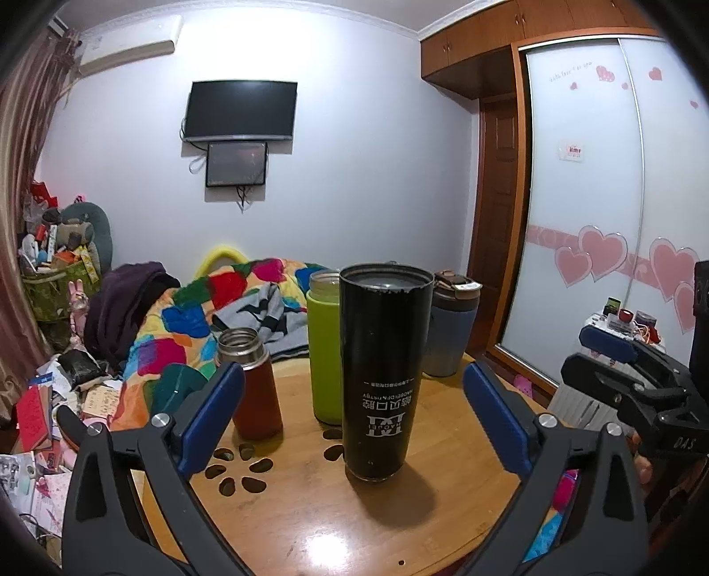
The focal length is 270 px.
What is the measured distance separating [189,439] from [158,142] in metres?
1.99

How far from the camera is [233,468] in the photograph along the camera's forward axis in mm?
220

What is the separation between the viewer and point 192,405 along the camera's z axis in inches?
2.97

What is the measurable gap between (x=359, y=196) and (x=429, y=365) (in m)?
1.76

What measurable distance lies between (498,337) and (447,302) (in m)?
1.46

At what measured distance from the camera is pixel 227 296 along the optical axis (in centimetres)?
80.7

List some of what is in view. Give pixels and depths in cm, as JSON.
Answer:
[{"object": "black cup", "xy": [383, 372], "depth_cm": 16.8}, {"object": "blue-grey tumbler", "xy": [450, 328], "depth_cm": 36.2}, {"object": "red-brown flask", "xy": [253, 386], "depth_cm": 24.3}, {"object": "green bottle", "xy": [326, 350], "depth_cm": 27.1}, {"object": "round wooden table", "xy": [310, 510], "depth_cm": 18.5}]

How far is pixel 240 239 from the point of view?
67.95 inches

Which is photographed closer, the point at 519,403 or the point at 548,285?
the point at 519,403

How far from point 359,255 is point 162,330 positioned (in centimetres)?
164.3

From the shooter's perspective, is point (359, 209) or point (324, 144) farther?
point (359, 209)

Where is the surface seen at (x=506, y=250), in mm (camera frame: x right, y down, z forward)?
(1325, -317, 2116)

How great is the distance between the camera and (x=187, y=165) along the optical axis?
140.2cm

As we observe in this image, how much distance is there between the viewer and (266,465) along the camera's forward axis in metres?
0.23

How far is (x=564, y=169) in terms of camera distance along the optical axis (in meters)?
1.01

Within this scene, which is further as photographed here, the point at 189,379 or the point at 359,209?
the point at 359,209

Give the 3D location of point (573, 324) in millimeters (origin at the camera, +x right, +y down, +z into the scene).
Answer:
(1127, 193, 1066)

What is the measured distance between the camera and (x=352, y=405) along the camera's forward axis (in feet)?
0.61
